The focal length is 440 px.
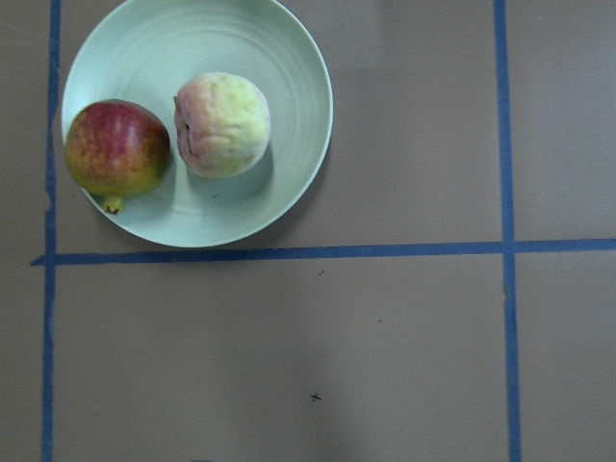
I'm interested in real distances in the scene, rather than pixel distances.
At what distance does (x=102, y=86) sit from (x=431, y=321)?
1.156 ft

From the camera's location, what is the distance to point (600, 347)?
0.371 meters

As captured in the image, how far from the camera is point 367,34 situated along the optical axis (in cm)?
39.4

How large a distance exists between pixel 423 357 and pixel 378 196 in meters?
0.143

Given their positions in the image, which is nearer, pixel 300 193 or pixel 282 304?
pixel 300 193

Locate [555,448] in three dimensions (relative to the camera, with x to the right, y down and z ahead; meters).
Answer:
(0.206, 0.182, 0.370)

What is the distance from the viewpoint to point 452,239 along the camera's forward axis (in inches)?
15.04

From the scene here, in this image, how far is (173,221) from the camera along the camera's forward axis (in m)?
0.383

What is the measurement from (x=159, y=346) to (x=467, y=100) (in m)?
0.345

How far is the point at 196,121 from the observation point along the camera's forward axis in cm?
31.6

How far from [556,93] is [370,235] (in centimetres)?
20.2

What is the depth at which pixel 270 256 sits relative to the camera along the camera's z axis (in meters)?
0.390

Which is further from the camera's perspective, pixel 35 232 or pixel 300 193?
pixel 35 232

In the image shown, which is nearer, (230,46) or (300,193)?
(300,193)

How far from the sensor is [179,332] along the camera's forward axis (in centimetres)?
39.2

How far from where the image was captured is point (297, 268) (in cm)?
38.8

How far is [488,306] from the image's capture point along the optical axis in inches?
14.88

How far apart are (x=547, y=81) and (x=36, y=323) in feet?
1.639

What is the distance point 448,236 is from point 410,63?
0.155 m

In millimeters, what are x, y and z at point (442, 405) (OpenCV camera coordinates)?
(112, 149, 376)

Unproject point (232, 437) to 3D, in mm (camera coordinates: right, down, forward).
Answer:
(-66, 180, 385)
